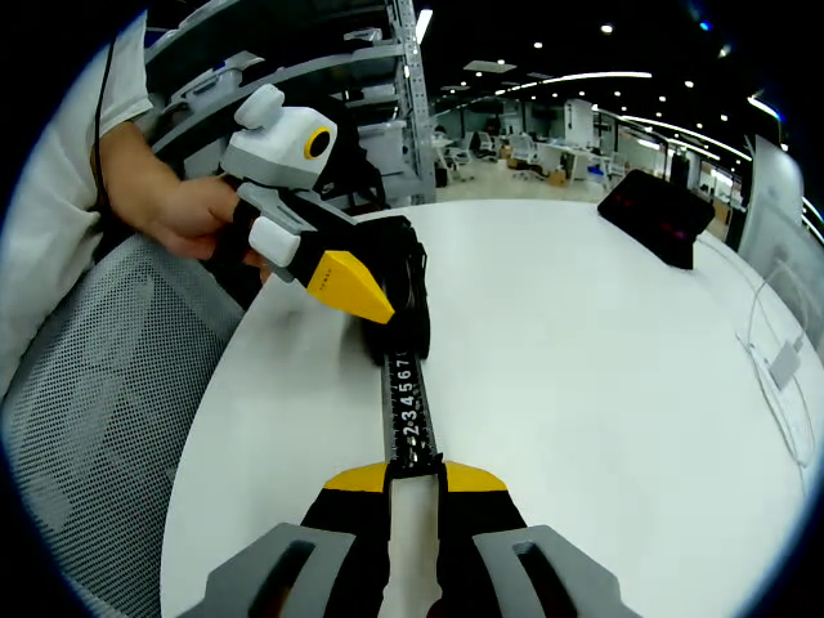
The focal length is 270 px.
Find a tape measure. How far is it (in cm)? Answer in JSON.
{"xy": [413, 456], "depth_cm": 11.5}
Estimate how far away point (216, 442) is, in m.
0.142
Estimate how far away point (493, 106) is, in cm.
396.5
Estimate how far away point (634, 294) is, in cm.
22.0
